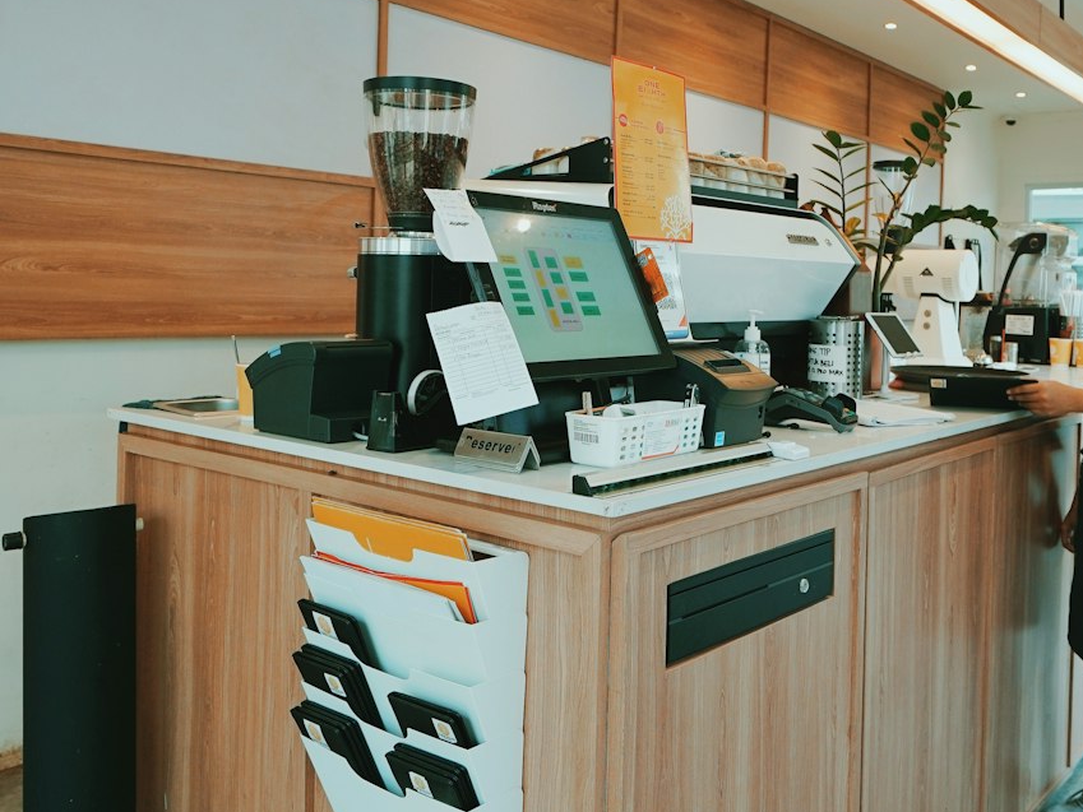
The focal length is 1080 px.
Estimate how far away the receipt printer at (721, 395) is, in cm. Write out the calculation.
Edge pixels: (635, 387), (775, 386)
True span ≈ 20.8 cm
Span in pixels = sqrt((775 - 635)^2 + (387 - 386)^2) = 140 px
Depth = focal length * true span / span in pixels = 1080 * 20.8 / 140 = 160.5 cm
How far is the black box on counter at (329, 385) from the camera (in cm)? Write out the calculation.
Edge pixels: (249, 387), (394, 387)
True span ≈ 21.1 cm
Span in pixels = 394 - 249 = 145 px
Depth = focal length * true span / span in pixels = 1080 * 21.1 / 145 = 157.2 cm
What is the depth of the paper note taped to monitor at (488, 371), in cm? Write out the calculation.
Edge pixels: (463, 306), (496, 418)
True span ≈ 14.7 cm
Span in pixels = sqrt((496 - 463)^2 + (418 - 306)^2) = 117 px
Depth = focal length * true span / span in pixels = 1080 * 14.7 / 117 = 135.7 cm
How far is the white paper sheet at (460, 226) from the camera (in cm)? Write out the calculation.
Edge pixels: (442, 190), (471, 264)
True span ≈ 10.6 cm
Span in pixels = sqrt((471 - 442)^2 + (264 - 190)^2) = 79 px
Depth = focal length * true span / span in pixels = 1080 * 10.6 / 79 = 144.9 cm
